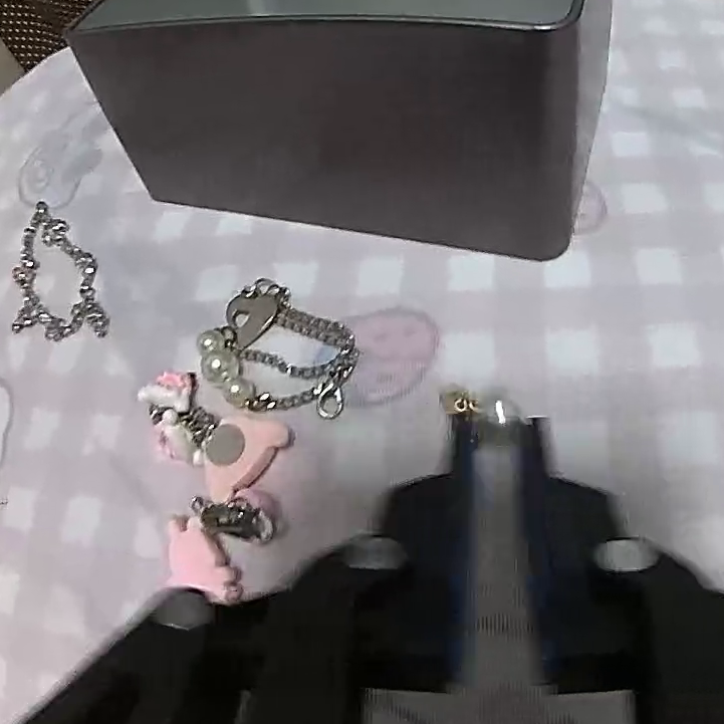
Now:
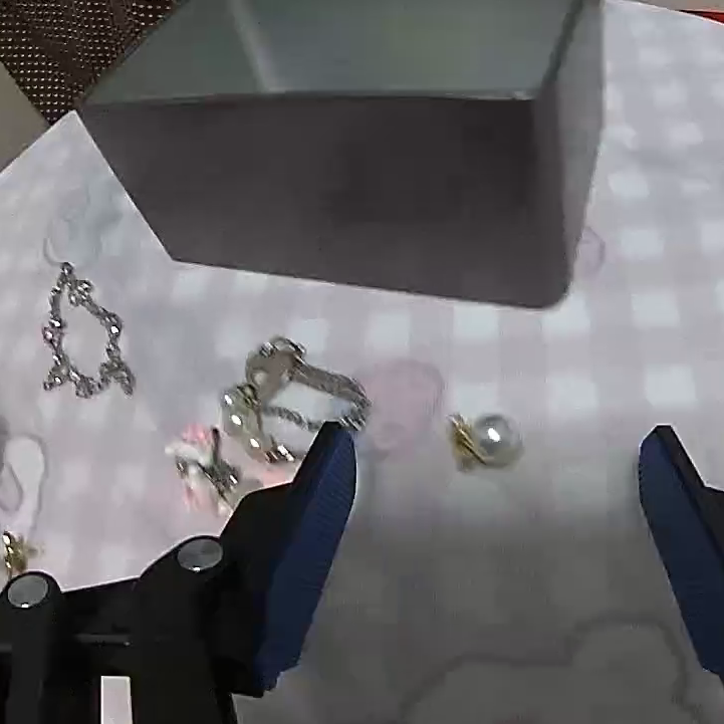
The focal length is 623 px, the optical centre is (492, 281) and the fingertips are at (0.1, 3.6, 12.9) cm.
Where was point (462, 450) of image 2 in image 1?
[455, 404]
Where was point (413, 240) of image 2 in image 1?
[407, 184]
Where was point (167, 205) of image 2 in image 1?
[151, 139]
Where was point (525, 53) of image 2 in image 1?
out of view
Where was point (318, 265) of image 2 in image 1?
[307, 208]
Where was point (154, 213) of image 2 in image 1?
[137, 148]
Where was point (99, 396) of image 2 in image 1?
[70, 338]
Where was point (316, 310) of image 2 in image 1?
[304, 254]
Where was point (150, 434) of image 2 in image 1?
[122, 378]
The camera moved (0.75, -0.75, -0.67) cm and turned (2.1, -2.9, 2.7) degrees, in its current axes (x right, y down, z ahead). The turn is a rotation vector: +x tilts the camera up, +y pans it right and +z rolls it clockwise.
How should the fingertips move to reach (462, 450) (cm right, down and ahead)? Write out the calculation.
Match in image 1: (455, 404)
Lens distortion: small
Corrected for the turn = (455, 404) rotated by (-2.1, 2.9, -2.7) degrees = (493, 429)
Parallax in x = 493 − 462 = 31 px
Pixels from centre = 493 − 492 = 1 px
Depth = (focal length × move right − pixels from centre × move ahead) / parallax = (623 × 0.75 − 1 × (-0.67)) / 31 = (467.25 − (-0.67)) / 31 = 467.92 / 31 = 15.1 cm
Right of the camera = (x − centre x) × depth / focal length = (462 − 492) × 15.1 / 623 = -0.7 cm
Down from the camera = (y − centre y) × depth / focal length = (450 − 281) × 15.1 / 623 = 4.1 cm
From the fingertips = (right, down, depth) − fingertips = (-0.7, 4.1, 15.1) − (0.1, 3.6, 12.9) = (-0.8, 0.5, 2.2) cm
Is that point where the fingertips would close? no
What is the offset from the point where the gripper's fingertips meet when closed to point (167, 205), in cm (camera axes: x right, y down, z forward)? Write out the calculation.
Match in image 1: (151, 139)
Lens distortion: too large to triangulate
Estimated depth ≈ 17.2 cm
Right of the camera ≈ -10.0 cm
Down from the camera ≈ -2.4 cm
From the fingertips = (right, down, depth) − fingertips = (-10.0, -2.4, 17.2) − (0.1, 3.6, 12.9) = (-10.1, -6.0, 4.3) cm
Is that point where the fingertips would close? no
